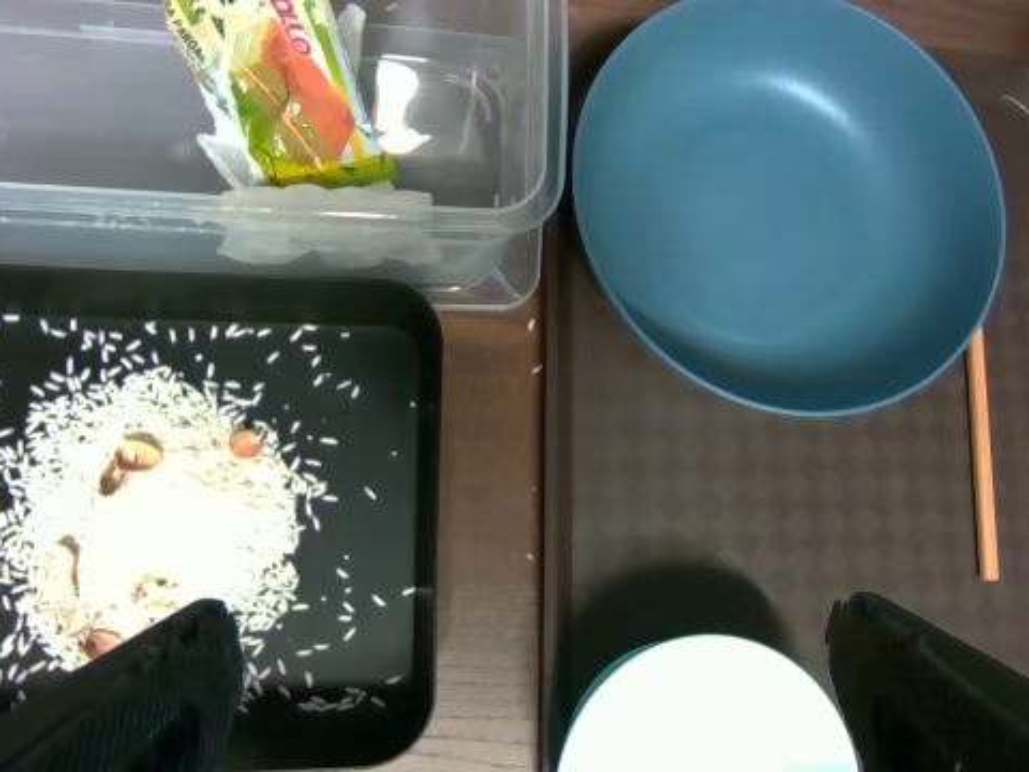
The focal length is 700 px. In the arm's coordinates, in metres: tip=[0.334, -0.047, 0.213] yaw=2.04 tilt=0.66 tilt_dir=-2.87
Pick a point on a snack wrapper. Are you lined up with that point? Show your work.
Snack wrapper: pixel (260, 46)
Where the gripper would land if lowered vertically: (454, 555)
Gap right in the picture ≈ -0.079 m
Gap up in the picture ≈ 0.184 m
Picture right, in the arm's axes = (cos(yaw), sin(yaw)) = (cos(2.04), sin(2.04)) = (-0.452, 0.892)
Picture up, in the arm's axes = (-sin(yaw), cos(yaw)) = (-0.892, -0.452)
Move = gap right × picture right + gap up × picture up = -0.079 × (-0.452, 0.892) + 0.184 × (-0.892, -0.452) = (-0.128, -0.154) m
New position = tip + move = (0.334, -0.047) + (-0.128, -0.154) = (0.206, -0.201) m
Length of the move = √((-0.128)² + (-0.154)²) = 0.200 m
Lined up (within 0.02 m)? 0.200 ≥ 0.02, so no
